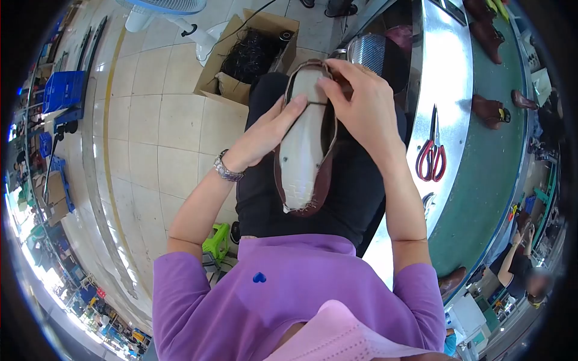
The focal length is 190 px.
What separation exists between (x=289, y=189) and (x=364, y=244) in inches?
13.06

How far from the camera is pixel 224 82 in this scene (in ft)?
2.500

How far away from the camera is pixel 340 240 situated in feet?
1.295

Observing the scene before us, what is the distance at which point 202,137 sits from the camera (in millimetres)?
1116

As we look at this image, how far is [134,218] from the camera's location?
4.531ft

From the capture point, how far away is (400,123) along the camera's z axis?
1.210ft

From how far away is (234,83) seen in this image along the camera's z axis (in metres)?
0.749

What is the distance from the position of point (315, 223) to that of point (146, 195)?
1568 mm

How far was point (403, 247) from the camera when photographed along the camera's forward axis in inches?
9.99

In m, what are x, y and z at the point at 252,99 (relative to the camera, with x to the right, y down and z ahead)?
(-0.081, -0.182, 0.370)

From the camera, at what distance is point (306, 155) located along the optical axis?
0.846 ft

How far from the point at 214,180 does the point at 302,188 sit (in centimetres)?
13.4

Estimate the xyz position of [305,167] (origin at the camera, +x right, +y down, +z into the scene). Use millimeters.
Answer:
(22, -21, 263)

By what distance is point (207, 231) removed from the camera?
304 millimetres

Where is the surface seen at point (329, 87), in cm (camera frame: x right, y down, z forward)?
(4.9, -11.8, 20.4)
